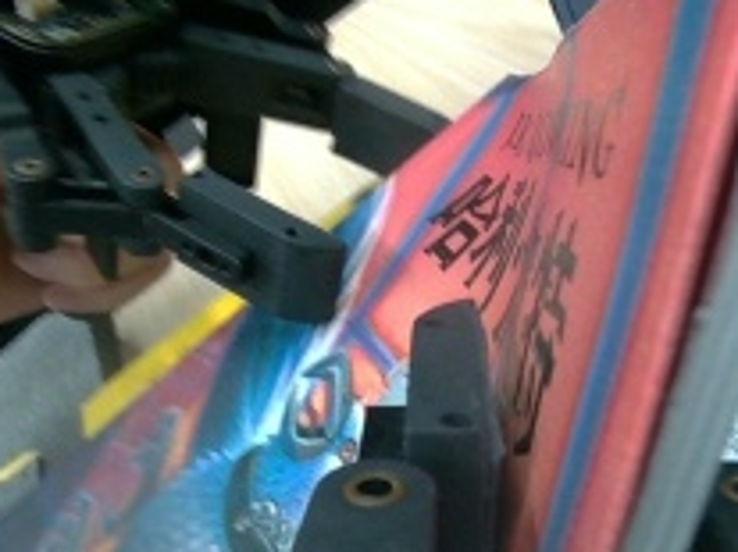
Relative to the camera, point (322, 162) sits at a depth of 393 millimeters.
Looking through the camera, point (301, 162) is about 403 millimeters away.
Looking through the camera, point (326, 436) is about 165 millimeters away.
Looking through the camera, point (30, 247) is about 179 millimeters away.
